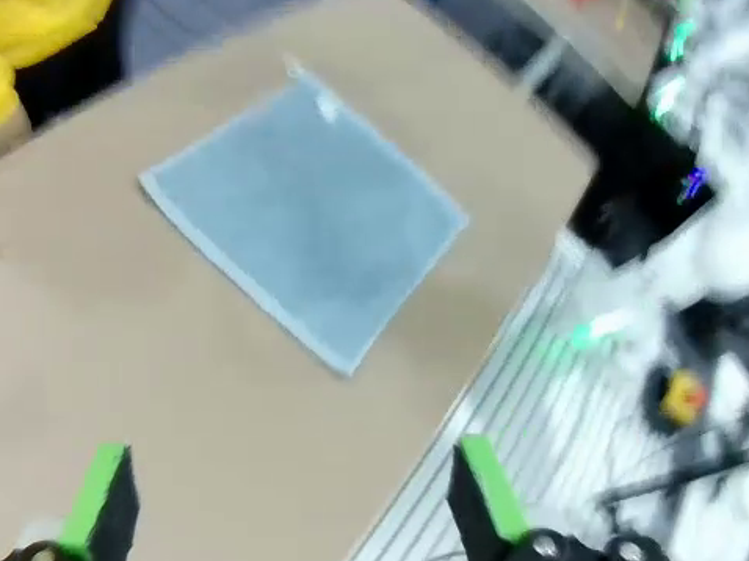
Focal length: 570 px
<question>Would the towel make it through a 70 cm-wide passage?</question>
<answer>Yep.</answer>
